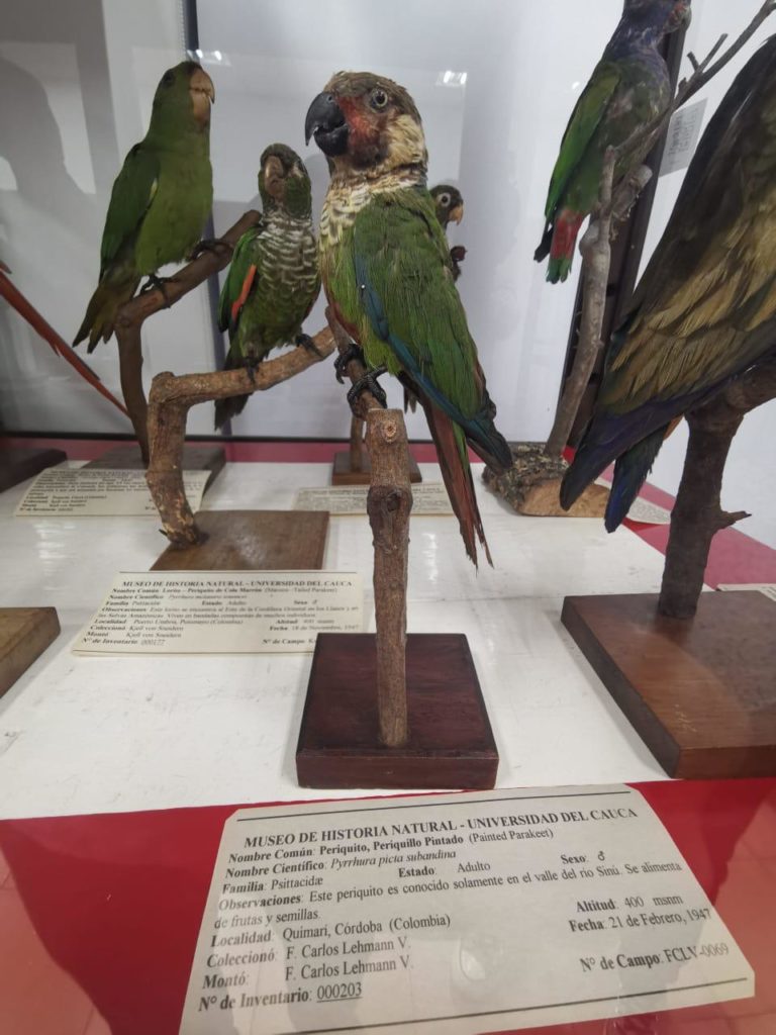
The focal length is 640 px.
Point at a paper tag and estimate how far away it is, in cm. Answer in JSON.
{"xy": [222, 613], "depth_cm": 33.2}
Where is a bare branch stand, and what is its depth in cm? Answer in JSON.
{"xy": [391, 669], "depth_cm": 23.6}
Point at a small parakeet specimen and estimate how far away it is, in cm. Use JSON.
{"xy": [400, 275], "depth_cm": 25.6}
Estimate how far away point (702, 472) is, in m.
0.291
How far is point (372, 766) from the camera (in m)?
0.241
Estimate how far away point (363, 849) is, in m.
0.218
